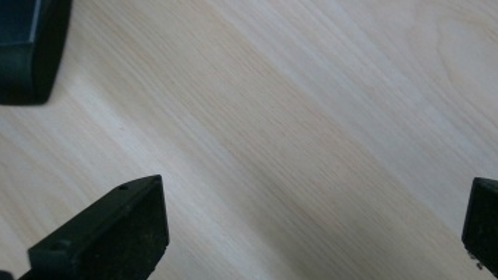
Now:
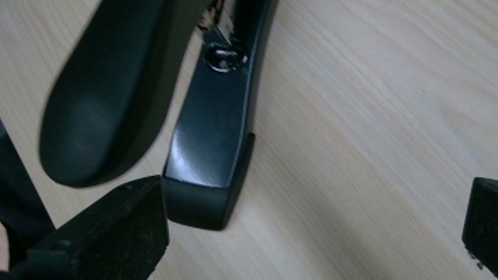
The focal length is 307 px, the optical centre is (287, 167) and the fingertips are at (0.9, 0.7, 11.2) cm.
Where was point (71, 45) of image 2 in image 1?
out of view
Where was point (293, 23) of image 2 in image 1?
out of view
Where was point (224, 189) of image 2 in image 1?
[25, 45]
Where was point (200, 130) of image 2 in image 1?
out of view
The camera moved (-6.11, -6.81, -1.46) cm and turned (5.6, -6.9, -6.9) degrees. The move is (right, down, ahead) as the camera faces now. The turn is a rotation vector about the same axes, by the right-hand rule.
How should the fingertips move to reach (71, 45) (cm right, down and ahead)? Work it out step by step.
In image 1: out of view, so can't triangulate
Depth by eye: about 24.0 cm
Right of the camera: about -17.2 cm
Down from the camera: about -9.6 cm
Offset = (right, down, depth) - fingertips = (-17.2, -9.6, 24.0) - (0.9, 0.7, 11.2) = (-18.1, -10.3, 12.8) cm
Would the fingertips close on that exact spot? no
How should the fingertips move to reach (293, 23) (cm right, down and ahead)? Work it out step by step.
In image 1: out of view, so can't triangulate
Depth by eye: about 20.7 cm
Right of the camera = (x - centre x) * depth / focal length = (293 - 287) * 20.7 / 307 = 0.4 cm
Down from the camera = (y - centre y) * depth / focal length = (23 - 167) * 20.7 / 307 = -9.7 cm
Offset = (right, down, depth) - fingertips = (0.4, -9.7, 20.7) - (0.9, 0.7, 11.2) = (-0.5, -10.4, 9.5) cm
Would the fingertips close on that exact spot? no
